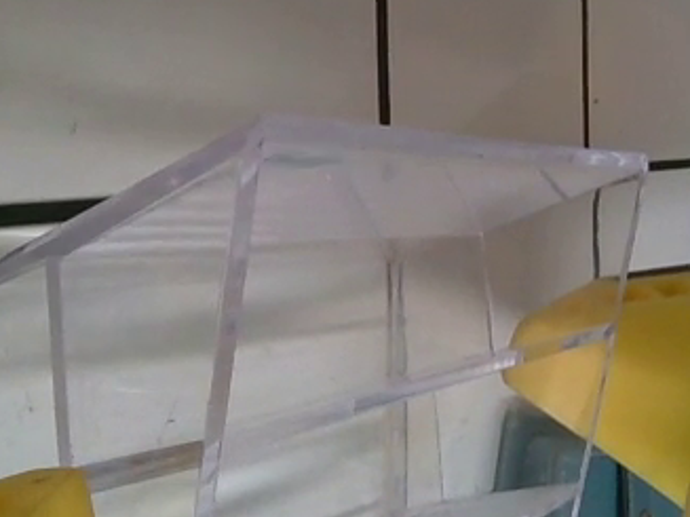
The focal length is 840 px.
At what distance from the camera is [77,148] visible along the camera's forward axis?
0.140m

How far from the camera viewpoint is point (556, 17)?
249mm

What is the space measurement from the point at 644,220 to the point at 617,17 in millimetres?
75

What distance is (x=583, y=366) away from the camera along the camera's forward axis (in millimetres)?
179

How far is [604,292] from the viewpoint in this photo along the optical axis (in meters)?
0.183

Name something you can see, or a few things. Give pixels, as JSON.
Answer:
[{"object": "card holder", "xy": [226, 416]}]

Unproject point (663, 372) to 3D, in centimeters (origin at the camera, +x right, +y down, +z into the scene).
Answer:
(6.9, 2.5, 18.0)

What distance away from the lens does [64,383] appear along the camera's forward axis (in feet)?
0.463

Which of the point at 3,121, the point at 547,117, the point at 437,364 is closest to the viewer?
the point at 3,121

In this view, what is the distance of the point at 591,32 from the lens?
0.266 metres

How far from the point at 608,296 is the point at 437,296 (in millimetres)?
47

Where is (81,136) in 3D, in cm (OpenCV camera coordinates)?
(-4.4, -2.1, 14.1)

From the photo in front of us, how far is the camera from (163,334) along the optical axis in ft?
0.506

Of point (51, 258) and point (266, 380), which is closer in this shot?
point (51, 258)

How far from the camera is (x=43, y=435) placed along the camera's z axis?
0.457ft

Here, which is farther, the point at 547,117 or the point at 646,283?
the point at 547,117

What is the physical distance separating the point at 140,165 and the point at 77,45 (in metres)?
0.023

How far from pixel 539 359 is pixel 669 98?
7.04 inches
